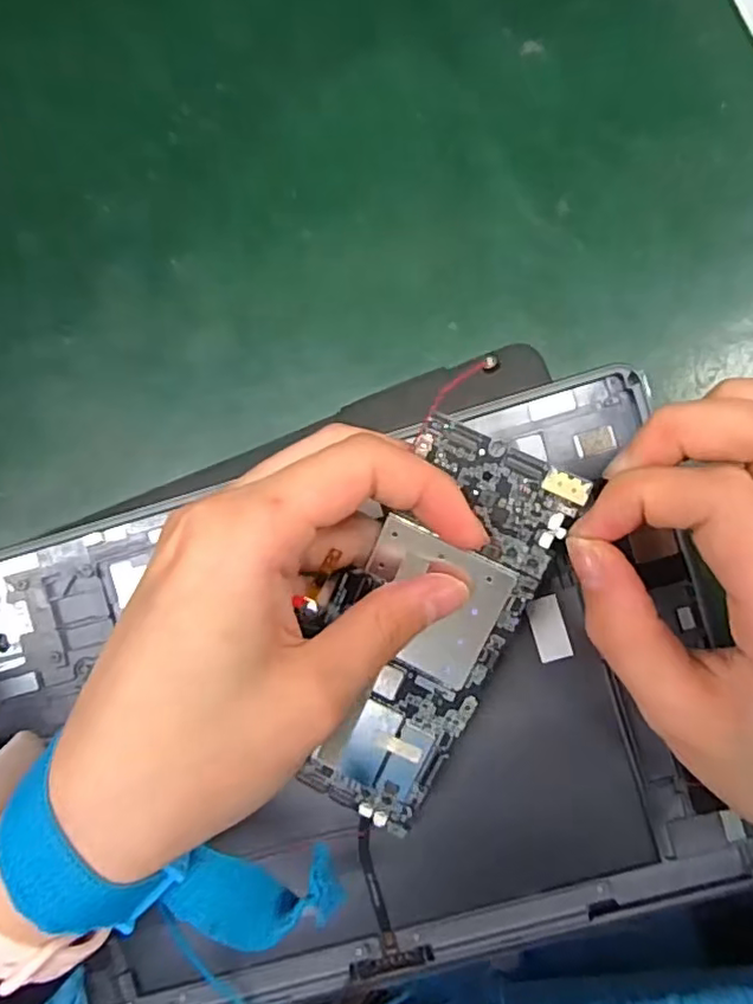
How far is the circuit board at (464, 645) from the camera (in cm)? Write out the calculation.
Endpoints: (510, 447), (320, 792)
Actual size ≈ 11.2 cm
Size in pixels = √((510 − 320)² + (792 − 447)²) = 394 px
Focal length ≈ 660 px
Distance from the camera = focal length × actual size ÷ size in pixels = 660 × 11.2 ÷ 394 = 18.8 cm
